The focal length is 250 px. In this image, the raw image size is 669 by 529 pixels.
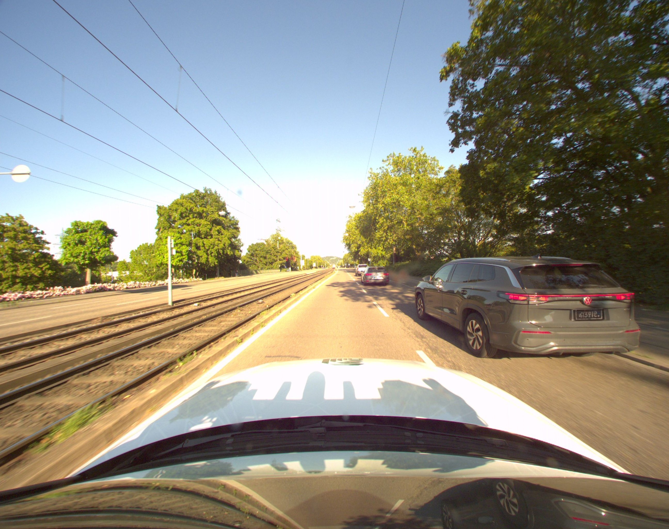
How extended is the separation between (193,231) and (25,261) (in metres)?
17.2

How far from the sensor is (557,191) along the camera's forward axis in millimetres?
10455

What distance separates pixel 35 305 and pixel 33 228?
22335 millimetres

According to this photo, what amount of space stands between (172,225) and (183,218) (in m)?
2.01

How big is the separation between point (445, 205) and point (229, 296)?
22.5 meters

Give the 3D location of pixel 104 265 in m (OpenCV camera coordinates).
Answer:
(-22.68, 0.24, 24.23)

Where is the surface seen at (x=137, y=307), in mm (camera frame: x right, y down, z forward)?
(-9886, 2154, 12248)

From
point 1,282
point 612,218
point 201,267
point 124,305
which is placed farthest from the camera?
point 201,267

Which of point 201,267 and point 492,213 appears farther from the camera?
point 201,267

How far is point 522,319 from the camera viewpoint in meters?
3.09

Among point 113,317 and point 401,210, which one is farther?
point 401,210

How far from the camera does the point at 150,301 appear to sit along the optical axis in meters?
14.6

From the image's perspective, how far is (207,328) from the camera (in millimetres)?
7591

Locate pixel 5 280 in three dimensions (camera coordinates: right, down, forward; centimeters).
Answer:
(-3856, 200, 2890)

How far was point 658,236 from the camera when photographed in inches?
286

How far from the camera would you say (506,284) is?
11.6 feet

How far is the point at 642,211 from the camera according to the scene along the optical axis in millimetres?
7003

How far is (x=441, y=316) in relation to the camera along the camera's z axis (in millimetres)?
5436

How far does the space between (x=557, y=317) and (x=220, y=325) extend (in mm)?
8192

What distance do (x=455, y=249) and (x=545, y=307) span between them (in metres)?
19.7

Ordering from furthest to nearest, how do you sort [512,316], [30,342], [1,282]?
1. [1,282]
2. [30,342]
3. [512,316]

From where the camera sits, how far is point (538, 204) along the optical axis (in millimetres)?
9192

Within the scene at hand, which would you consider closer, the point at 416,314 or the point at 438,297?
the point at 438,297
